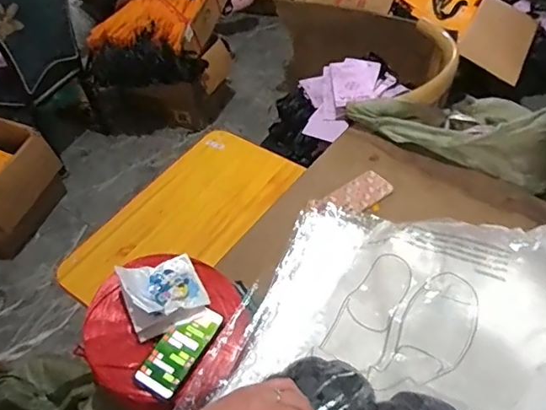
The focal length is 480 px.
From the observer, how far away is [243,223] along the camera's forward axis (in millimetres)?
1135

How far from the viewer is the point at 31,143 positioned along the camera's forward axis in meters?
1.756

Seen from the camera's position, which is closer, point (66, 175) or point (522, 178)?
point (522, 178)

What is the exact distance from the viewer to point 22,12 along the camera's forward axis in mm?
1641

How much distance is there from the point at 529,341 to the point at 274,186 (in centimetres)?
80.4

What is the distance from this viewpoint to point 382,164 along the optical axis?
123.1cm

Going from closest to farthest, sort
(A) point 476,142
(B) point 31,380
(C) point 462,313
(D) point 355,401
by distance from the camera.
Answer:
1. (D) point 355,401
2. (C) point 462,313
3. (B) point 31,380
4. (A) point 476,142

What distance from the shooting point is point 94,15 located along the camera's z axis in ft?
8.440

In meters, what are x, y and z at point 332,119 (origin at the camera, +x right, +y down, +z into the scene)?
(0.182, -0.266, 1.523)

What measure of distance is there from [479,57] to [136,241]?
1691 mm

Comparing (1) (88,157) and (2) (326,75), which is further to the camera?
(1) (88,157)

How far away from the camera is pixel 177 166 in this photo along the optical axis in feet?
4.079

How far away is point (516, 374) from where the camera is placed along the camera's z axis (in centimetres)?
46.2

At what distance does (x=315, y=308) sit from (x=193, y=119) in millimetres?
1869

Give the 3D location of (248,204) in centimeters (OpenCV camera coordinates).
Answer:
(-6.2, -0.1, 117.5)

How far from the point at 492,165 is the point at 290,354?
2.858 feet

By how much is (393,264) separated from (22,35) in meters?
1.729

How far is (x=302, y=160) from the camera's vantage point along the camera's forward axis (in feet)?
5.297

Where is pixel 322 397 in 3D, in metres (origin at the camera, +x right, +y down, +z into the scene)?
(0.048, 0.192, 0.484)

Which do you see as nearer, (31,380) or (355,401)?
(355,401)

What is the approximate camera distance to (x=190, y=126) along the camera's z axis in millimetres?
2383

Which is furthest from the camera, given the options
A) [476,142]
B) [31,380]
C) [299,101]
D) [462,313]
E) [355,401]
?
[299,101]

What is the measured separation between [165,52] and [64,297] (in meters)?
1.104
